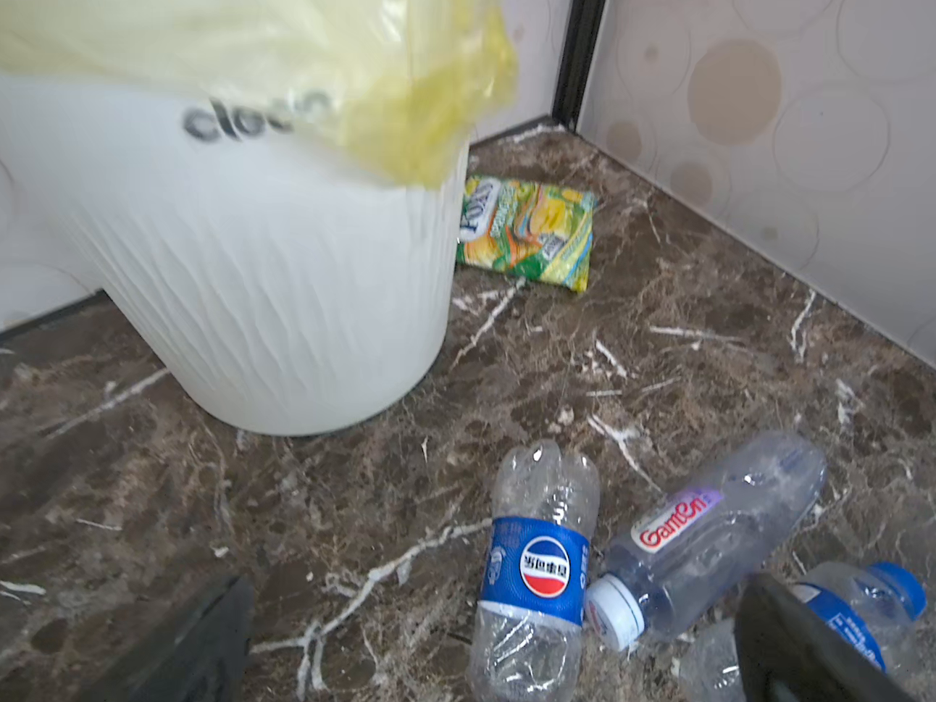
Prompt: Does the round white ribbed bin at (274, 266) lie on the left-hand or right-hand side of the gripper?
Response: left

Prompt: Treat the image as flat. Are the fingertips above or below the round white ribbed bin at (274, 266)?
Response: below

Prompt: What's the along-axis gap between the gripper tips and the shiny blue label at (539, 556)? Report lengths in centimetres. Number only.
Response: 11.6

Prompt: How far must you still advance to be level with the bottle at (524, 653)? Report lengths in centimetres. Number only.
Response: 8.5

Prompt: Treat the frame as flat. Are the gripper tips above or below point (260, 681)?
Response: above

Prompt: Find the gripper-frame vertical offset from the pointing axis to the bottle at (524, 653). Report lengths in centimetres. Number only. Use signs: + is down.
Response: 15.4

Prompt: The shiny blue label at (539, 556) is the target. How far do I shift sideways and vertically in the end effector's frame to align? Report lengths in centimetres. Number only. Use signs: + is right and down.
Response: 2.6, 12.8

